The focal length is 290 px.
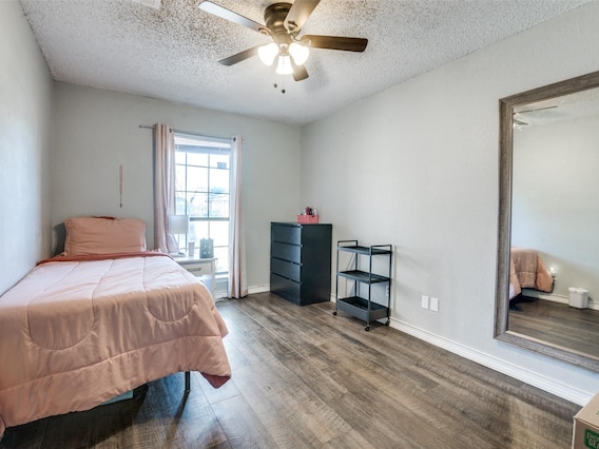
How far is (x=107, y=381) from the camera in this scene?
4.65 feet

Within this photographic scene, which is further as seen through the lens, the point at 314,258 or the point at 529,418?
the point at 314,258

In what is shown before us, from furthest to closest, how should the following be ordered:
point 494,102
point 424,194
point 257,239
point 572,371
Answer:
point 257,239 → point 424,194 → point 494,102 → point 572,371

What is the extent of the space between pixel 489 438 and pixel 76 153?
162 inches

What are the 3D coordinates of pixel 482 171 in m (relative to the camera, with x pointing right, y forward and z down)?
(1.42, 2.28, -0.41)

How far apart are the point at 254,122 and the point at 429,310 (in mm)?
3222

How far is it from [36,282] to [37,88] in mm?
1654

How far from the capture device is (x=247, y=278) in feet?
13.5

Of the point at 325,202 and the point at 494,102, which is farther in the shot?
the point at 325,202

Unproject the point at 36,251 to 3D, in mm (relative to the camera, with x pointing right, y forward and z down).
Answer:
(-2153, 2404, 220)

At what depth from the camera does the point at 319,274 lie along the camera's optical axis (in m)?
3.77

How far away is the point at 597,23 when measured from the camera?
175 cm

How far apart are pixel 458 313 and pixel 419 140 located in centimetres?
158

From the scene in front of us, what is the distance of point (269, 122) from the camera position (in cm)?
426

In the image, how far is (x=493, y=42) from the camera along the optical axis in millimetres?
2211

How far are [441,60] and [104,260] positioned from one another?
3.39m

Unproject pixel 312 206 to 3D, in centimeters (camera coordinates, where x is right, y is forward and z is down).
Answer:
(19, 427, -27)

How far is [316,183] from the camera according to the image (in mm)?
4180

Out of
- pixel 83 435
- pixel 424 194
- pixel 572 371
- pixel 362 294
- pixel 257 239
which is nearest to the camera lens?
pixel 83 435

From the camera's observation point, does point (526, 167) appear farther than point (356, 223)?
No

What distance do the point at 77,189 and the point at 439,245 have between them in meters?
3.65

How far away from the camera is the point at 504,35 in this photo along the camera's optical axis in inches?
83.4

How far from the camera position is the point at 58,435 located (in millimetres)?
1461
